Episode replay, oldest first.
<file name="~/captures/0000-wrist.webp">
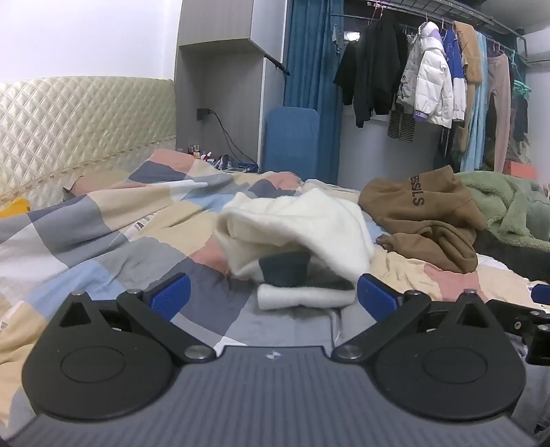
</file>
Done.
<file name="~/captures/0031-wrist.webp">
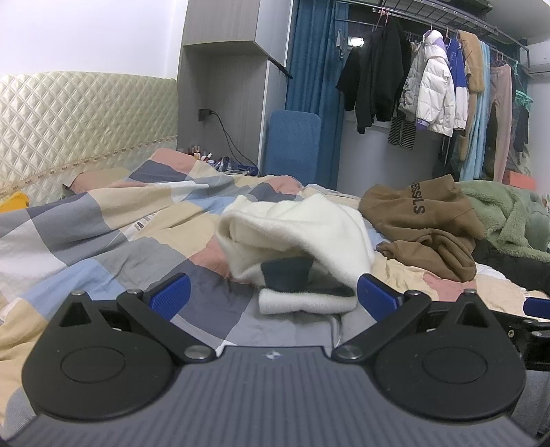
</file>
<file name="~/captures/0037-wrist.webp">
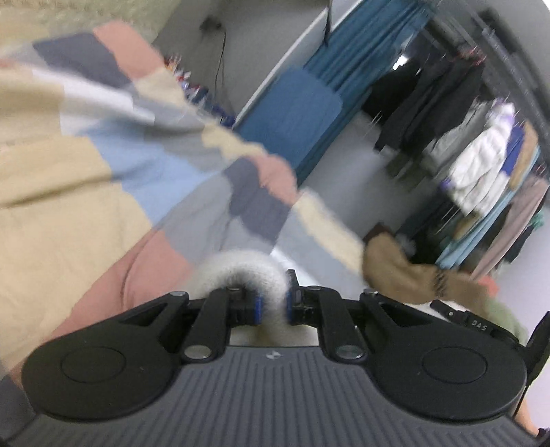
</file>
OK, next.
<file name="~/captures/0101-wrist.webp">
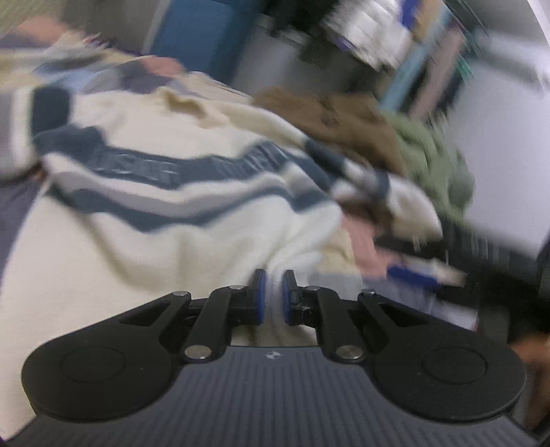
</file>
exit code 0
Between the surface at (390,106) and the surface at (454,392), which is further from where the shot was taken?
the surface at (390,106)

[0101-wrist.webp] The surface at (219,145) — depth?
44.3 cm

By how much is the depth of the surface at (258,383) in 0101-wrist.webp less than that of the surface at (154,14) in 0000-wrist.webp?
99.9 cm

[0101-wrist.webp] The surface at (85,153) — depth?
25.5 cm

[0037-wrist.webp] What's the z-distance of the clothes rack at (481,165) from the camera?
98.1 cm

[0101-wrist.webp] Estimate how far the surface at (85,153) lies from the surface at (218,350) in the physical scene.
32.0 cm

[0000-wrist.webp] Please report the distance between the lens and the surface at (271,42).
154.6 cm

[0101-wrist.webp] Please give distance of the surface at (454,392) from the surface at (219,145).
46.1 cm

